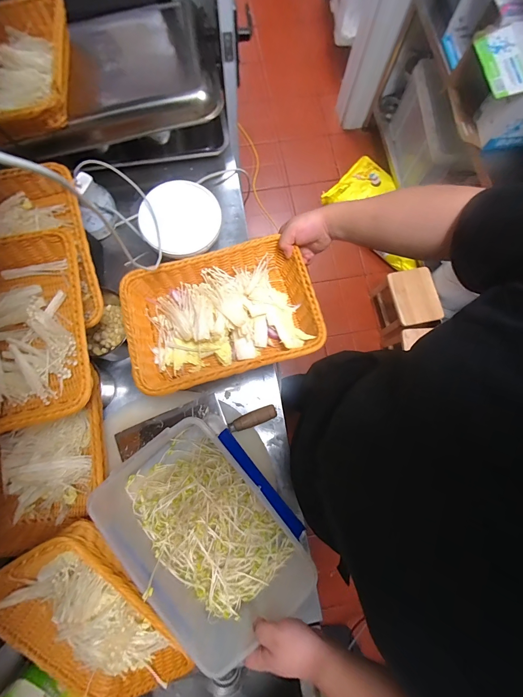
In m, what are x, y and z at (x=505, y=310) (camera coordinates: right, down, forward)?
(0.209, -0.033, 0.261)

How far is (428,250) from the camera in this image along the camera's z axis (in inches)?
18.84

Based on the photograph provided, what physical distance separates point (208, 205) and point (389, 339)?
1.171 metres

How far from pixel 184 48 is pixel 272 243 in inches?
22.68

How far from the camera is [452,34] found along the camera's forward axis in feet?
3.956

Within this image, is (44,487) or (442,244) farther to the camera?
(44,487)

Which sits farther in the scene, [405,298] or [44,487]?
[405,298]

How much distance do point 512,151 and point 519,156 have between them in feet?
0.157

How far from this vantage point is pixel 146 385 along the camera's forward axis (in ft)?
1.724

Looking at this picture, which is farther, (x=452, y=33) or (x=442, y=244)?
(x=452, y=33)

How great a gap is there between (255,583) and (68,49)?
125.9cm

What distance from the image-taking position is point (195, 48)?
0.725 metres

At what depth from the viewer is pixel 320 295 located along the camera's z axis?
165.7cm

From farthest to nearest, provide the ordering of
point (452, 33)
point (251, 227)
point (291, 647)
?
point (251, 227) > point (452, 33) > point (291, 647)

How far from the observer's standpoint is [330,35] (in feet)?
6.682

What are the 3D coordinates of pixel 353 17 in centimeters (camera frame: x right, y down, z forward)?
(53.0, -190.9, 175.1)

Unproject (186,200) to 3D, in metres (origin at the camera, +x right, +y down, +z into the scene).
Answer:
(-0.159, -0.315, 0.647)

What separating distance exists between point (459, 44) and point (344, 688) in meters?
1.951

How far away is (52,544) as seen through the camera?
0.461m

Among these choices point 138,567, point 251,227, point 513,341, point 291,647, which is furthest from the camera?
point 251,227

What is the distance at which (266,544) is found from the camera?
24.02 inches

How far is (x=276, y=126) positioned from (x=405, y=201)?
1823 mm

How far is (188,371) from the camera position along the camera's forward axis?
0.583m
